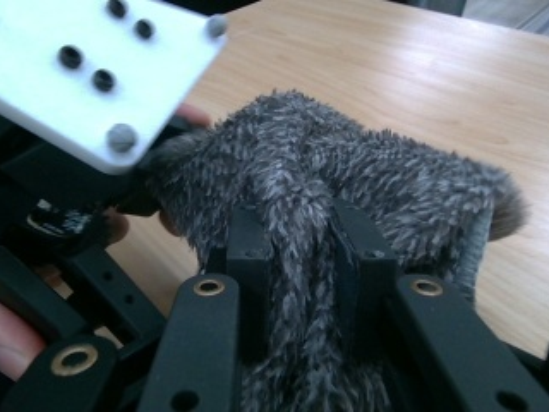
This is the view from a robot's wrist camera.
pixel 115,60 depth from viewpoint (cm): 7.8
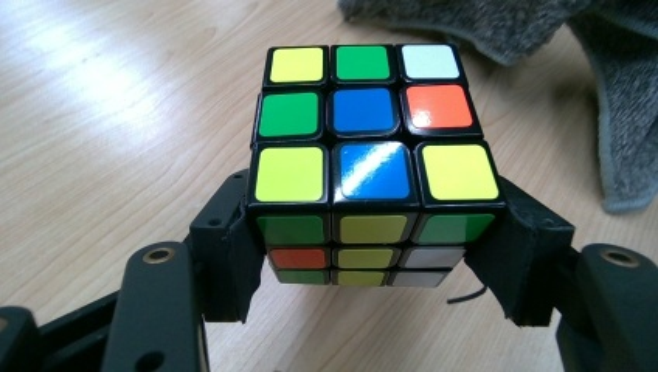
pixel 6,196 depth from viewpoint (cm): 18.7
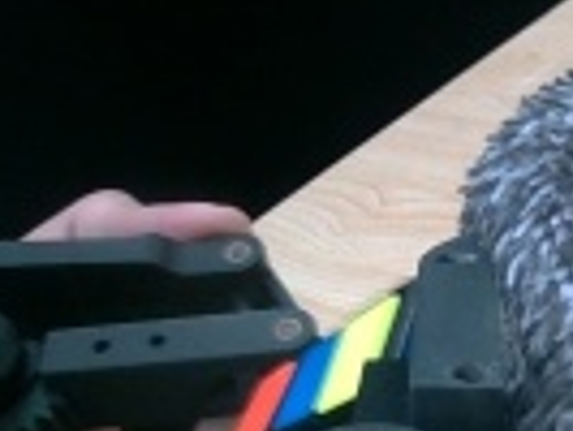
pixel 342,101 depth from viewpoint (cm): 125.6
